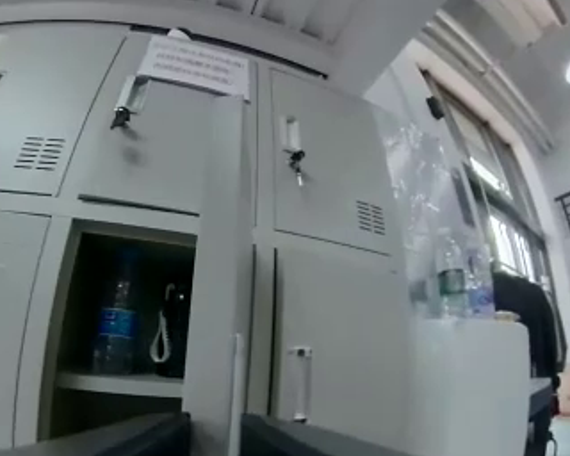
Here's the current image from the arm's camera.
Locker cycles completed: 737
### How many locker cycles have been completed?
737 cycles

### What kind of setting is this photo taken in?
It is an indoor room with a bank of grey metal lockers and a window on the right.

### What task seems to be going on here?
The gripper seems to be putting something into or taking something out of an open locker, or opening or closing its door.

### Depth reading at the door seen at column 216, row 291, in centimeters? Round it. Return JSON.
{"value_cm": 11}

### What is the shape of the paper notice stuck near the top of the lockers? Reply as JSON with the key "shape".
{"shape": "rectangular"}

